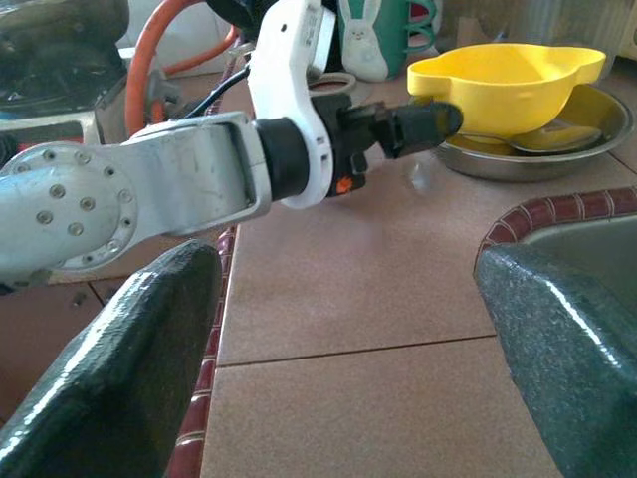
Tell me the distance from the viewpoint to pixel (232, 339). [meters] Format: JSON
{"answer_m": 0.212}
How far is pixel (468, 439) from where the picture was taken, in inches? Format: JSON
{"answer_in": 6.3}
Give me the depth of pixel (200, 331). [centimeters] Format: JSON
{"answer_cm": 8.3}
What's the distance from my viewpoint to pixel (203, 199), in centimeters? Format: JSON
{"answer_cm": 19.7}
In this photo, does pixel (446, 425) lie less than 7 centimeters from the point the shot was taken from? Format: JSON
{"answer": false}
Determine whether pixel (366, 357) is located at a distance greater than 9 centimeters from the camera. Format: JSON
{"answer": true}
